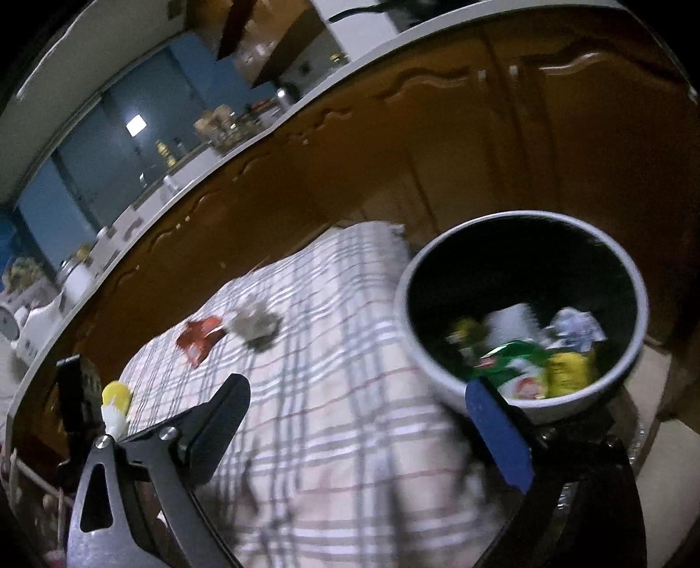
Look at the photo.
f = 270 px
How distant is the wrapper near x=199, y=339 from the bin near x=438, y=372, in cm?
35.8cm

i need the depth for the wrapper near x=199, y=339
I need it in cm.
36.3cm

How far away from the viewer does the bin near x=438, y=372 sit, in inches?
6.0in

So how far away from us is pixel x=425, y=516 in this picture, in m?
0.108m

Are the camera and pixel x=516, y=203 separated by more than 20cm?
Yep

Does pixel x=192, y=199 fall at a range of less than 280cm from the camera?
Yep

